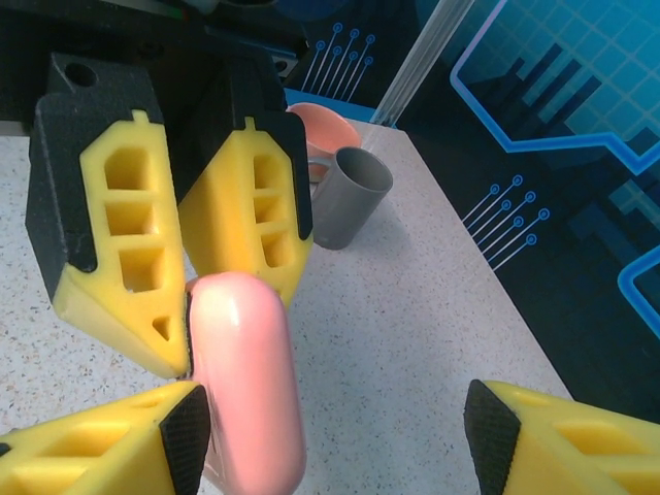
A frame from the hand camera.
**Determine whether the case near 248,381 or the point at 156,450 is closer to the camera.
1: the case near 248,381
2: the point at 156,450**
2

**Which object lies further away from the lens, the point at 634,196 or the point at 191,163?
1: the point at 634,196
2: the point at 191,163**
1

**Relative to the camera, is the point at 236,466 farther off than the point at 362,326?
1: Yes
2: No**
2

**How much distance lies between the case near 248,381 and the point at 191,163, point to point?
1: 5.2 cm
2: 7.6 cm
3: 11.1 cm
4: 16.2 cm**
2

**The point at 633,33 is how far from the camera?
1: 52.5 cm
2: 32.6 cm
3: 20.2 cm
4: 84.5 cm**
1

